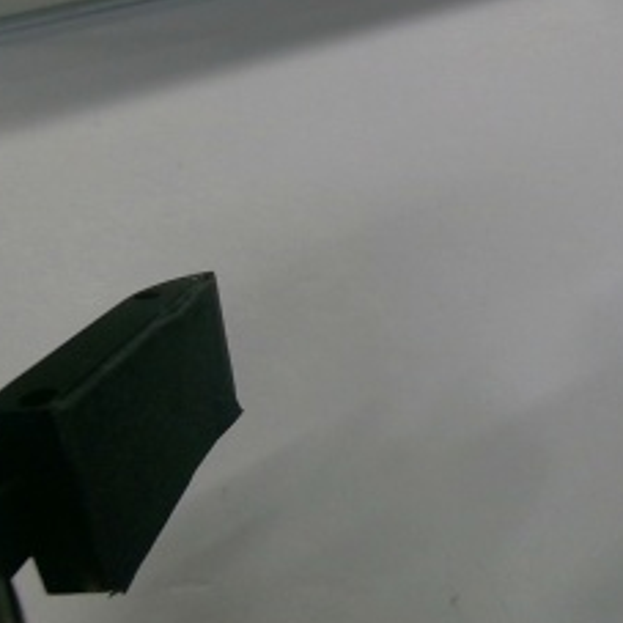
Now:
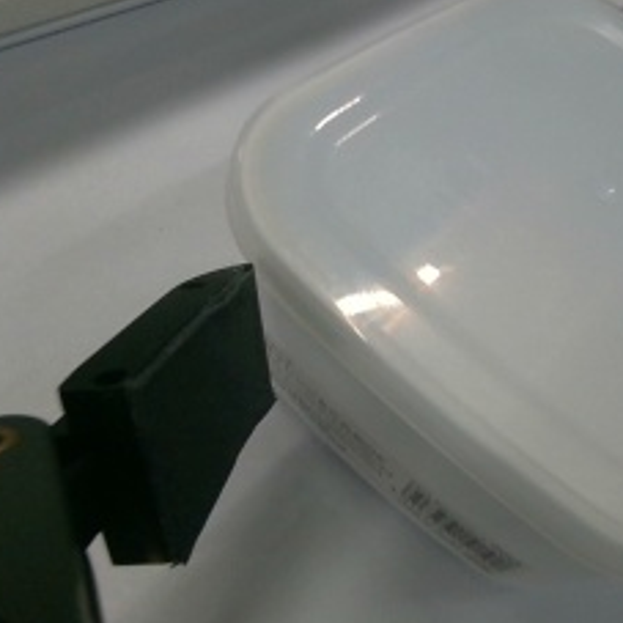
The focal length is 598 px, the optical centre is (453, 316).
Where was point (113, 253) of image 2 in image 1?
[508, 63]
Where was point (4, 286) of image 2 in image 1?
[438, 69]
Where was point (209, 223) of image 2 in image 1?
[574, 56]
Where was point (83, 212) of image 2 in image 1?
[488, 36]
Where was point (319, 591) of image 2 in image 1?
out of view
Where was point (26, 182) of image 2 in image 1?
[452, 14]
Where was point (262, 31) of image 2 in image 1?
out of view
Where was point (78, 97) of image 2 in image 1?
out of view
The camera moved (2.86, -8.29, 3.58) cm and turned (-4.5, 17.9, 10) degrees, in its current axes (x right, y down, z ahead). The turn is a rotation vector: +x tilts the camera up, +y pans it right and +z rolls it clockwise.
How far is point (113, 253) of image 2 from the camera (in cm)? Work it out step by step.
Match in image 1: (508, 63)
Lens distortion: small
Corrected for the turn = (508, 63) rotated by (4.5, -17.9, -10) degrees = (265, 7)
Disparity in y = 7 − 253 = -246 px
Pixels from centre = 7 − 316 = -309 px
Depth = (focal length × move down − pixels from centre × move ahead) / disparity = (598 × (-8.29) − (-309) × 3.58) / (-246) = (-4957.42 − (-1106.22)) / (-246) = -3851.2 / (-246) = 15.7 cm
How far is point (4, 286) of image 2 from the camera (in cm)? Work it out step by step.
Match in image 1: (438, 69)
Lens distortion: small
Corrected for the turn = (438, 69) rotated by (4.5, -17.9, -10) degrees = (186, 16)
Disparity in y = 16 − 286 = -270 px
Pixels from centre = 16 − 316 = -300 px
Depth = (focal length × move down − pixels from centre × move ahead) / disparity = (598 × (-8.29) − (-300) × 3.58) / (-270) = (-4957.42 − (-1074)) / (-270) = -3883.42 / (-270) = 14.4 cm
